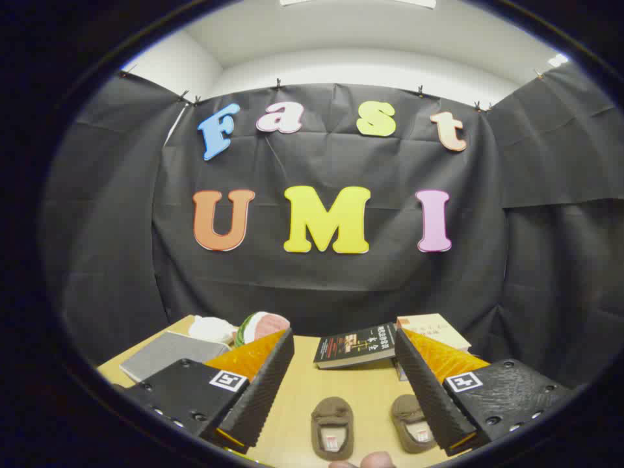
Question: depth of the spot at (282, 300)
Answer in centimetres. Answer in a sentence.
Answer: In this image, the depth of the spot at (282, 300) is roughly 85.7 centimeters.

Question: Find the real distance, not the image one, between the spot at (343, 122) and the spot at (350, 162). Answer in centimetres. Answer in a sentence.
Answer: The estimated distance from the spot at (350, 162) to the spot at (343, 122) is 26.3 centimeters.

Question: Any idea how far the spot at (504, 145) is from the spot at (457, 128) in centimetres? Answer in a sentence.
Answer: Taking depth into account, the spot at (504, 145) and the spot at (457, 128) are 29.2 centimeters apart.

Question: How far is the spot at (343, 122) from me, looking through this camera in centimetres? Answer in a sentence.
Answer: The depth at the spot at (343, 122) is 86.4 centimeters.

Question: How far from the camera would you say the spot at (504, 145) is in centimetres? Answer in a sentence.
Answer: The depth of the spot at (504, 145) is 63.5 centimeters.

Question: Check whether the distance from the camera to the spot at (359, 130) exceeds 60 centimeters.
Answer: yep

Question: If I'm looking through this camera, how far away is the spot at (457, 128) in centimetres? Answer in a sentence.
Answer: Seen from the camera, the spot at (457, 128) lies at a depth of 78.0 centimeters.

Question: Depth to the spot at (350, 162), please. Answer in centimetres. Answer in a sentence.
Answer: Relative to the camera, the spot at (350, 162) sits at a depth of 84.8 centimeters.

